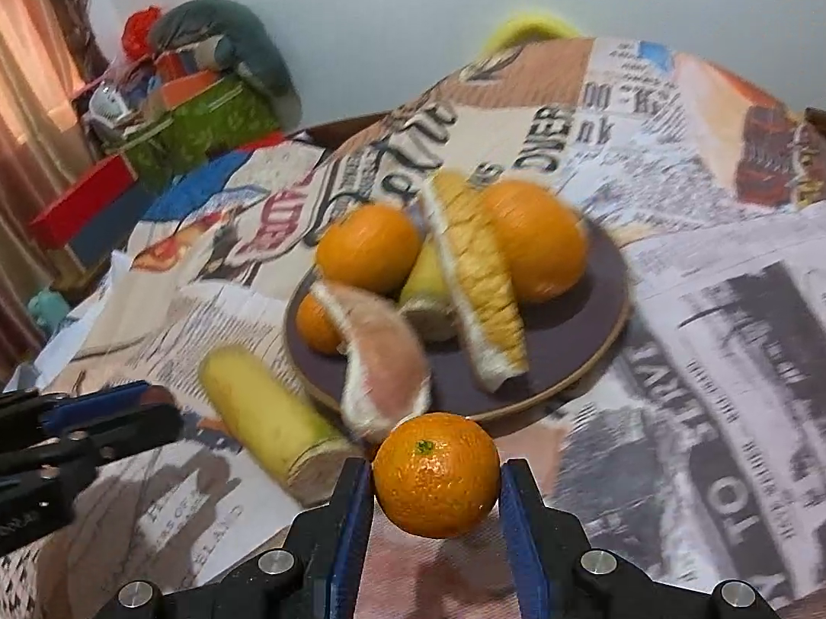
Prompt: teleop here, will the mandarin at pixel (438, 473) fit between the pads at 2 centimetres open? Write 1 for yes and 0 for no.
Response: 0

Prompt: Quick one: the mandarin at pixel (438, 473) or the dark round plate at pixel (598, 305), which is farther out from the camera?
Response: dark round plate

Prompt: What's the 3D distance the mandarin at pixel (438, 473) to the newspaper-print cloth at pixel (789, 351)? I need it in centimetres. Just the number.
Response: 19.8

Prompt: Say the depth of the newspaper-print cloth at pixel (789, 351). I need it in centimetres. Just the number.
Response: 18.8

